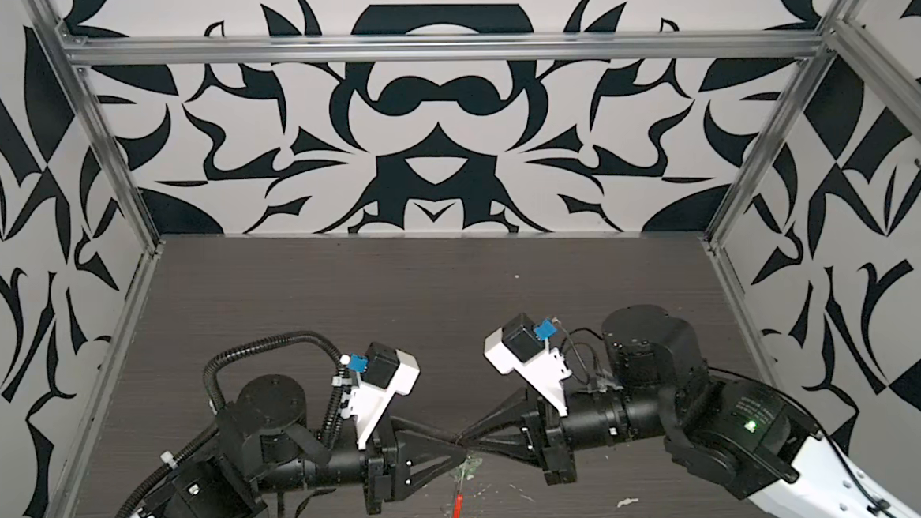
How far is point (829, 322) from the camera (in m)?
0.954
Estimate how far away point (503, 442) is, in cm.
58.7
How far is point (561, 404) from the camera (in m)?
0.533
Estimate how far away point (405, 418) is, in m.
0.589
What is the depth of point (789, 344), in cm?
104.0
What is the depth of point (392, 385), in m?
0.539
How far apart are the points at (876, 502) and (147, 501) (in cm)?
56.2
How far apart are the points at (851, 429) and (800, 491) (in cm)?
60.7
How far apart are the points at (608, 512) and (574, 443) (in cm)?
40.4
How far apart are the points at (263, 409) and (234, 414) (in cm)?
2.3
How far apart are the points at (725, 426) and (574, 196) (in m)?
0.823
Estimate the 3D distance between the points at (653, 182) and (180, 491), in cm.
103.0
